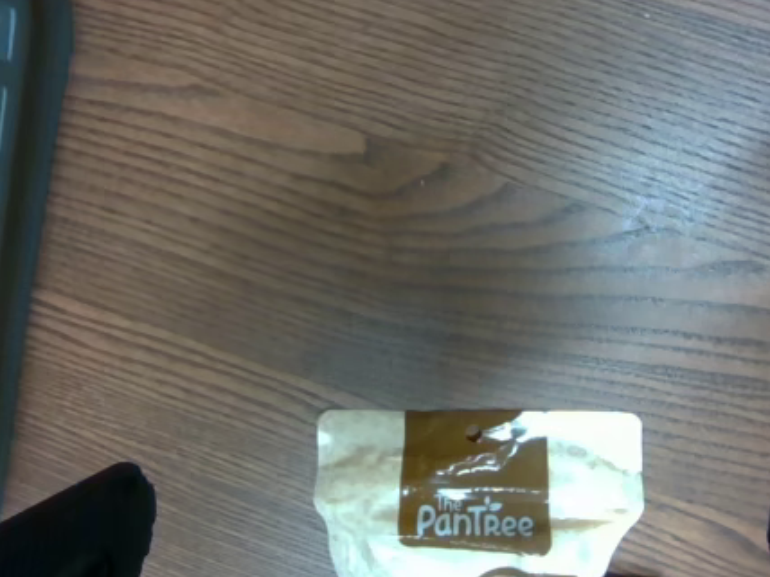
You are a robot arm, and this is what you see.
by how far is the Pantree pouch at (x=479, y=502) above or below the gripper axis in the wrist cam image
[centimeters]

13.6 centimetres down

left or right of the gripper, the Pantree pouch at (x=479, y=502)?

right

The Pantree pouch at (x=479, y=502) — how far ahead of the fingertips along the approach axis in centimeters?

13.0 centimetres

